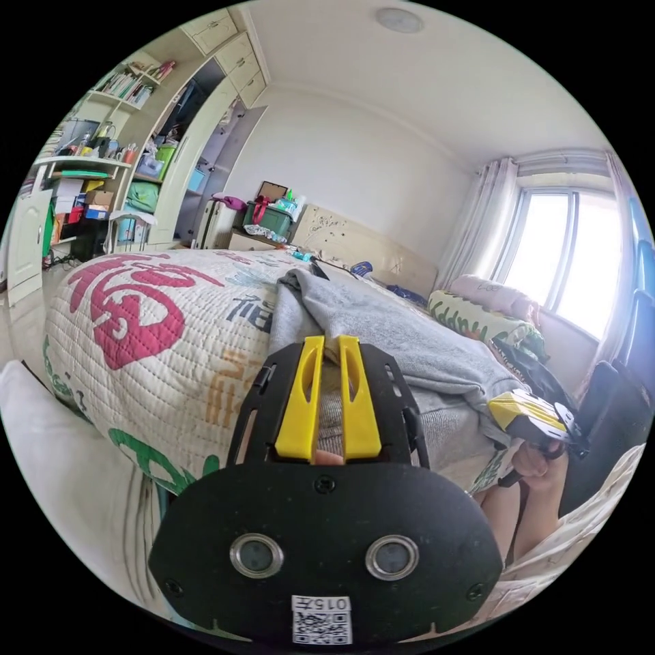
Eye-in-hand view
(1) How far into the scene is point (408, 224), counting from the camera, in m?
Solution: About 3.484 m
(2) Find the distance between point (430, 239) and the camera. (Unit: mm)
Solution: About 3632 mm
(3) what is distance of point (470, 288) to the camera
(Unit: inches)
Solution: About 82.8 in
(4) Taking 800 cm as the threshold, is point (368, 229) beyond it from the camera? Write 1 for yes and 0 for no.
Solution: 0
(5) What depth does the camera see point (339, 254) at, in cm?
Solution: About 357.1 cm
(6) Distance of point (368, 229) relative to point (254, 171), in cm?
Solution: About 257.4 cm
